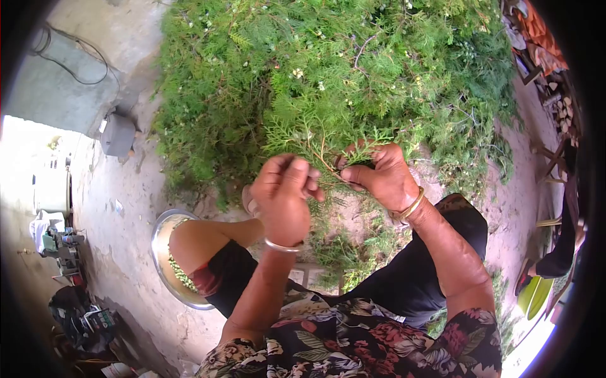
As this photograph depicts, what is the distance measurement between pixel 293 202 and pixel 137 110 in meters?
1.554

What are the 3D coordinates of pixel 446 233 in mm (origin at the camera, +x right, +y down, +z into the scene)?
(201, 70, 191)

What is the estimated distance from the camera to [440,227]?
0.195 m

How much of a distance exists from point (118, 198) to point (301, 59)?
161.2cm

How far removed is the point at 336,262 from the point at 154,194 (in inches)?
41.27

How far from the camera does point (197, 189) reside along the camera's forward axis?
86.6 cm

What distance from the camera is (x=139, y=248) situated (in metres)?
0.941

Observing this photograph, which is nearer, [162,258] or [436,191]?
[436,191]

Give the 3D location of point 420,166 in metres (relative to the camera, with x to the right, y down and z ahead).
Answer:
(0.486, -0.056, 0.640)

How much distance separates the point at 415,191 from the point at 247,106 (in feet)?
1.893

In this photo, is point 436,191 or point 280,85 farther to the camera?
point 436,191

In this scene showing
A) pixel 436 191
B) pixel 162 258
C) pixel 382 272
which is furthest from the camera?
pixel 162 258

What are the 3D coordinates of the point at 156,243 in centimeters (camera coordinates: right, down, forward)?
(-68.0, 30.5, 74.4)

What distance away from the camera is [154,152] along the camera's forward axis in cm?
97.0

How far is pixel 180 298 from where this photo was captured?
660 millimetres

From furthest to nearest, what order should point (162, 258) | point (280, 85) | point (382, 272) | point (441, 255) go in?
point (162, 258) → point (280, 85) → point (382, 272) → point (441, 255)

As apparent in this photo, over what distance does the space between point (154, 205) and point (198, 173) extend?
0.525 metres

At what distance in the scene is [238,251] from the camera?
16.87 inches

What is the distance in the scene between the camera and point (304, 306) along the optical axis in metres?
0.323

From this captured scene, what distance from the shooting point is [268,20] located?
0.395 m

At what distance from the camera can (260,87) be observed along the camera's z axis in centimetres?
55.5

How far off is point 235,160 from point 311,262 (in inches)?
20.82

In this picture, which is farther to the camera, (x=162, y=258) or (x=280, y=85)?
(x=162, y=258)
